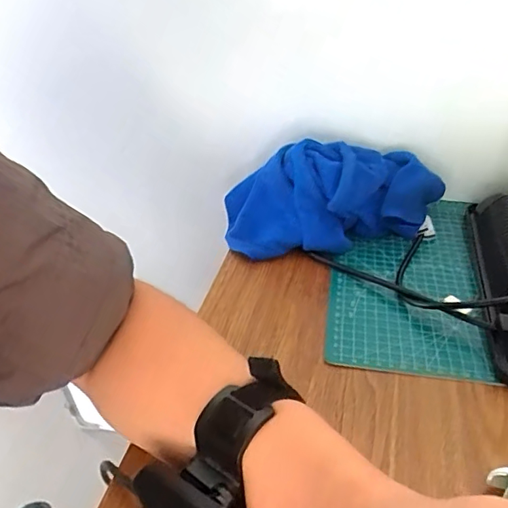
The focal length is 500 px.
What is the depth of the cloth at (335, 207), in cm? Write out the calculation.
Endpoints: (225, 204), (445, 187)
Actual span ≈ 24.1 cm
Apparent span = √((445 - 225)² + (204 - 187)²) = 221 px
Distance from the camera = focal length · actual span / apparent span = 500 · 24.1 / 221 = 54.5 cm
